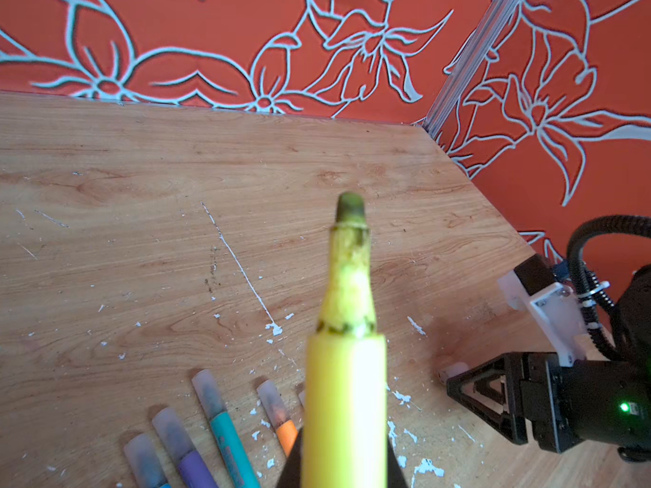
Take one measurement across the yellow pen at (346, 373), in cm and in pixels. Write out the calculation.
Real size ≈ 1.4 cm
Opposite edges: (306, 373), (386, 374)
Apparent size = √((386 - 306)² + (374 - 373)²) = 80 px
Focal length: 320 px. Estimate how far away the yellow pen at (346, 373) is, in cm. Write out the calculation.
Depth = focal length × real size / apparent size = 320 × 1.4 / 80 = 5.6 cm
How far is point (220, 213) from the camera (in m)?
0.383
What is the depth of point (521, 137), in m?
0.679
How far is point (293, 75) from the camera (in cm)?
56.2
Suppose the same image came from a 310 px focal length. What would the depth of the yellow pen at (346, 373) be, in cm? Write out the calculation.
Depth = focal length × real size / apparent size = 310 × 1.4 / 80 = 5.4 cm
